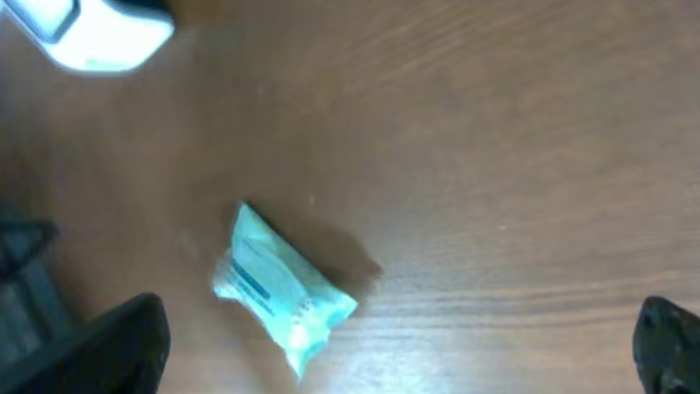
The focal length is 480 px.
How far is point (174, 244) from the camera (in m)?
0.47
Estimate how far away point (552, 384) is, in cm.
30.0
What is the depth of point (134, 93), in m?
0.44
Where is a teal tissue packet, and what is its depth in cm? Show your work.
Position in the image: (266, 278)
Endpoints: (228, 251), (327, 339)
Span in pixels = sqrt((327 - 228)^2 + (339 - 251)^2) = 132 px
Actual span: about 10.7 cm
Distance from the camera = focal length * actual span / span in pixels = 480 * 10.7 / 132 = 38.9 cm
